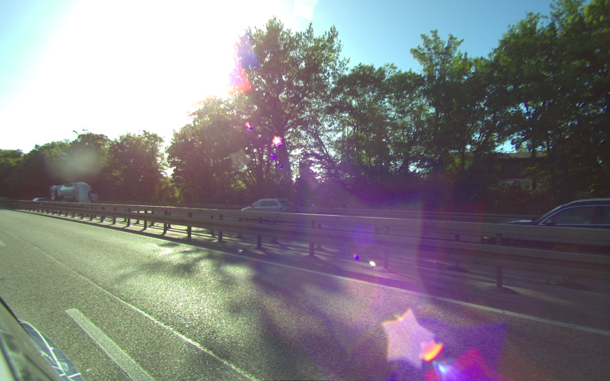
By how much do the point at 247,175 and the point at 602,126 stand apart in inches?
1340

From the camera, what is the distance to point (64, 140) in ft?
243

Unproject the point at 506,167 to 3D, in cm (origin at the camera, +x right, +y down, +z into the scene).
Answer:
(1300, -137, 1996)

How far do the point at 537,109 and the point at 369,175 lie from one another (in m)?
11.7

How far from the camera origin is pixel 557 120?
15.1m

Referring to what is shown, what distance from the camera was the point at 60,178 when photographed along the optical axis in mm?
79279

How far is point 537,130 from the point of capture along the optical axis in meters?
15.4

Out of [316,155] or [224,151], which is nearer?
[316,155]

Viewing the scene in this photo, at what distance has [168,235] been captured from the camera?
11436mm

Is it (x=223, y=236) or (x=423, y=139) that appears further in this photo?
(x=423, y=139)

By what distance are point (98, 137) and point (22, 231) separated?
64696 mm

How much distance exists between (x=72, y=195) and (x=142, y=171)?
11.4 meters

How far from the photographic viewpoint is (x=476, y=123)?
63.8 feet

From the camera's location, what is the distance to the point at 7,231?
1306 centimetres

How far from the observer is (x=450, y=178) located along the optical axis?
817 inches

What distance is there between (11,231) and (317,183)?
21.2 metres

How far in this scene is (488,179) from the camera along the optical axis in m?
19.4

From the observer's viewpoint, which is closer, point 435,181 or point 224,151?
point 435,181

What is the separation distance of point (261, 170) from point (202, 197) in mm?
8376

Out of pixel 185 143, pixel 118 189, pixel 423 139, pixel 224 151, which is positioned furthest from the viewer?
pixel 118 189

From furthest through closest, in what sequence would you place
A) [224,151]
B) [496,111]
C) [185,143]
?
1. [185,143]
2. [224,151]
3. [496,111]

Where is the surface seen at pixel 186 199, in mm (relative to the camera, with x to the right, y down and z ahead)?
(-16922, 1457, 46915)

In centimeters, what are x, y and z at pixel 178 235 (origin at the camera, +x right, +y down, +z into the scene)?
(-452, 168, 1178)
